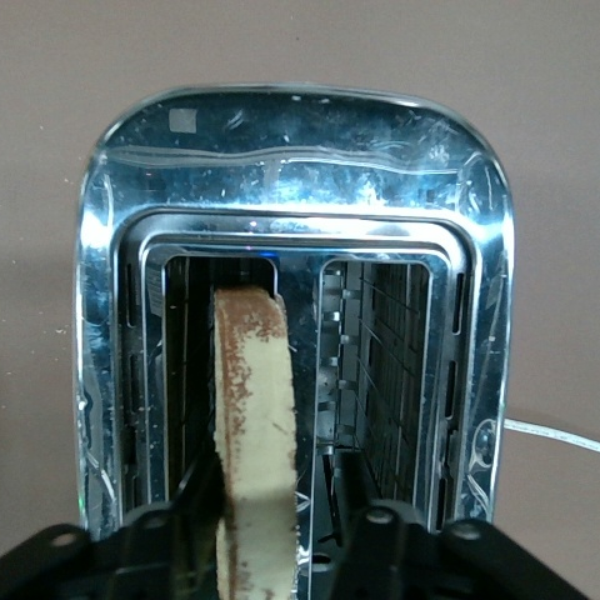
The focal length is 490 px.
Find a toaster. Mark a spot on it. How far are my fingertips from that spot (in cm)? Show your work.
Where the fingertips would meet: pixel (279, 478), depth ~ 16.4 cm
Toaster: pixel (354, 203), depth ~ 15.7 cm
Forward = object depth - fingertip depth = 15.7 - 16.4 = -0.7 cm
Right of the fingertips ~ 2.5 cm
Down from the fingertips ~ -9.2 cm
Total distance = sqrt(forward**2 + right**2 + down**2) = sqrt((-0.7)**2 + 2.5**2 + (-9.2)**2) = 9.6 cm
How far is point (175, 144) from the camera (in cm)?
15.2
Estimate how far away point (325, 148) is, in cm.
15.4
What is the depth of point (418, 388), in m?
0.181
